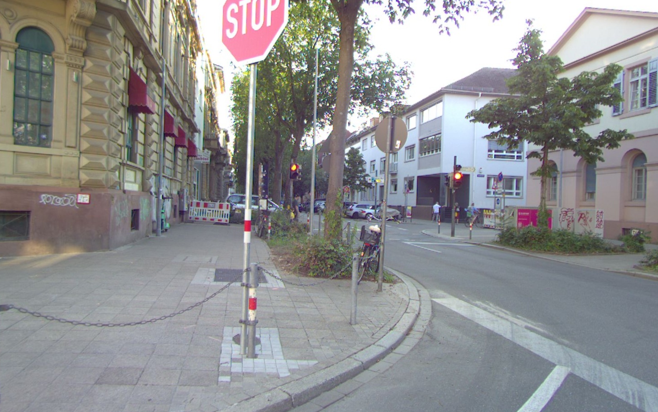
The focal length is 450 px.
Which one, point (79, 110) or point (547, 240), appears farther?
point (547, 240)

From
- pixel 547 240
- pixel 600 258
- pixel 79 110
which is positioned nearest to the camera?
pixel 79 110

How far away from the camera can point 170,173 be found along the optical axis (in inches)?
744

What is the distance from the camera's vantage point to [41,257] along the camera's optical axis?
7802 millimetres

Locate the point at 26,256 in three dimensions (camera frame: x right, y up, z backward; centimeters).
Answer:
(-559, -89, -785)

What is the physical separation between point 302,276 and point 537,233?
12160 millimetres

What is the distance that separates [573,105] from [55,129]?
15.1 m

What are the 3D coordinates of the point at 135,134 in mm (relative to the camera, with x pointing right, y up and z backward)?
(-5446, 1913, -12153)

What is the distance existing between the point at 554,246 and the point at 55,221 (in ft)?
51.9

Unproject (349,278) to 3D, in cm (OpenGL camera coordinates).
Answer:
(34, -124, -800)

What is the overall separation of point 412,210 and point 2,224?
126ft

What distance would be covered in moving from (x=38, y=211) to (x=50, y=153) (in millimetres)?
1107

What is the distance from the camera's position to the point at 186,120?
2302cm

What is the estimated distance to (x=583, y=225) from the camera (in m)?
19.4

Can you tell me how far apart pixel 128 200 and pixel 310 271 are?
5740mm

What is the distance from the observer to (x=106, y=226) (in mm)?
9268

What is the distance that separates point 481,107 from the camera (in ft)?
56.1

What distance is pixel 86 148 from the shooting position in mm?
8900

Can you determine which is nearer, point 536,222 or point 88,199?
point 88,199

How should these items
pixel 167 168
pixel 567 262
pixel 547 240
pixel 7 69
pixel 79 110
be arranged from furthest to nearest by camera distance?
1. pixel 167 168
2. pixel 547 240
3. pixel 567 262
4. pixel 79 110
5. pixel 7 69

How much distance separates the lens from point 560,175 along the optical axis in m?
24.7

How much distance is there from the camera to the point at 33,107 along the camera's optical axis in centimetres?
836

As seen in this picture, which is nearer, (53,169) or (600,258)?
(53,169)
